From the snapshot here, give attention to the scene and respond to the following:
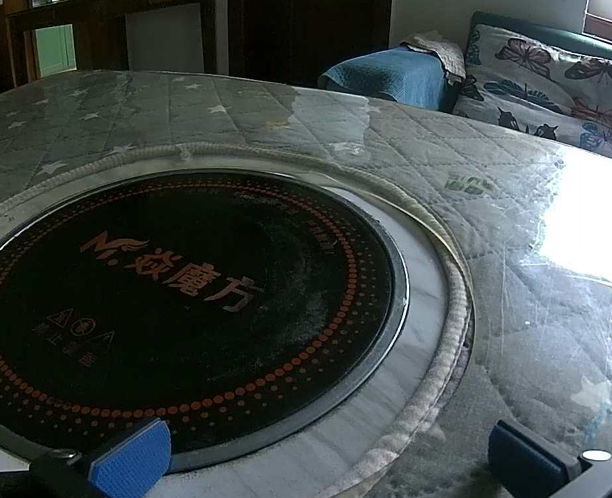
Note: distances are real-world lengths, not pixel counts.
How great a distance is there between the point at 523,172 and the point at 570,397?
229 millimetres

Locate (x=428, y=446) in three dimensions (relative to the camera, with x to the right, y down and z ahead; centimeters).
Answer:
(4.1, 6.5, 15.1)

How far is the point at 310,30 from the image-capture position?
234.4cm

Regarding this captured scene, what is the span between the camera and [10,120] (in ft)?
1.669

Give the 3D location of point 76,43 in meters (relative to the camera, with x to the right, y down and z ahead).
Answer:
(-1.591, -1.462, 2.959)

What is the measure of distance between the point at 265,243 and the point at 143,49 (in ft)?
9.250

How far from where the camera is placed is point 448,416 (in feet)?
0.529

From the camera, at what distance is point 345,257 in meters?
0.256

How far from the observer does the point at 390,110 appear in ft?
1.546

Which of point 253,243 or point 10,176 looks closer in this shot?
point 253,243

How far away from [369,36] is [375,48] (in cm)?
19.4

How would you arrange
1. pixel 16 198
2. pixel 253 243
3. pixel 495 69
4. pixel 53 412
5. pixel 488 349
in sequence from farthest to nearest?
pixel 495 69 > pixel 16 198 > pixel 253 243 > pixel 488 349 > pixel 53 412

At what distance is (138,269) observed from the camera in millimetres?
245

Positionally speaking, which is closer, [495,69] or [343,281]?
[343,281]

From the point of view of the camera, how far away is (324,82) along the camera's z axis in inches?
49.64

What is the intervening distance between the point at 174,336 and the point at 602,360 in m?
0.187

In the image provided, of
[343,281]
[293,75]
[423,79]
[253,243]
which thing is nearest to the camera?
[343,281]

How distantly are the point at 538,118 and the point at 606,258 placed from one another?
1340 mm

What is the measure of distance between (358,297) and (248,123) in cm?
25.7

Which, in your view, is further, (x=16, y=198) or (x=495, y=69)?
(x=495, y=69)

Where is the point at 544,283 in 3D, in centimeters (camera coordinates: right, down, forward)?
(12.1, 1.5, 23.0)

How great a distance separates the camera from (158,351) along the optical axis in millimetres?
195

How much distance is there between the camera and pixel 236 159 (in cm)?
36.3
